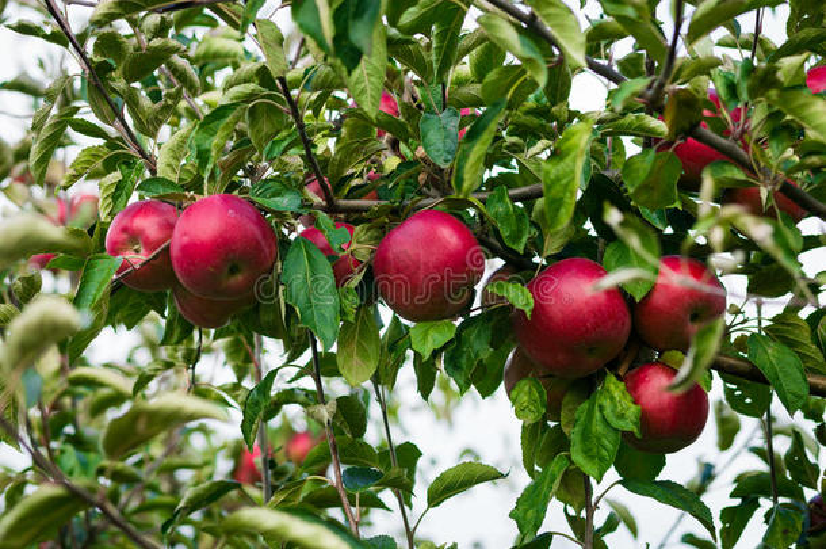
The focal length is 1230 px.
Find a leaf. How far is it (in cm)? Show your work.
Position in the image: (153, 420)
Opposite edges: (100, 441), (210, 401)
Span in pixels = sqrt((210 - 100)^2 + (441 - 401)^2) = 117 px
Physical span ≈ 6.0 cm
Depth = focal length * physical span / span in pixels = 1230 * 6.0 / 117 = 63.1 cm
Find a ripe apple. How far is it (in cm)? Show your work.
Position in the image: (573, 320)
Opposite edges: (568, 377), (577, 258)
Span in pixels = sqrt((577 - 568)^2 + (377 - 258)^2) = 119 px
Physical span ≈ 7.8 cm
Depth = focal length * physical span / span in pixels = 1230 * 7.8 / 119 = 80.6 cm
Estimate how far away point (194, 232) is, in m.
0.819
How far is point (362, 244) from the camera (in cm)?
85.8
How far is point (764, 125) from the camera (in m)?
0.749
